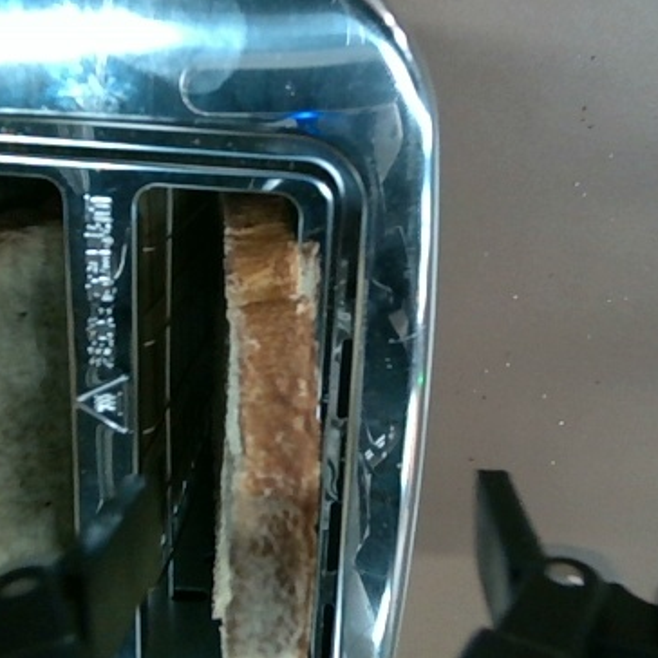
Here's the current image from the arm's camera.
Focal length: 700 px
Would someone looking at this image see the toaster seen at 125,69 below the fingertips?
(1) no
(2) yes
1
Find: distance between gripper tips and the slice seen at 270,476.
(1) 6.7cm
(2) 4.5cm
2
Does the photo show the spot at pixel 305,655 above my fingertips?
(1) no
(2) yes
1
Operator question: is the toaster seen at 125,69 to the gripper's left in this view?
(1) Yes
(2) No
1
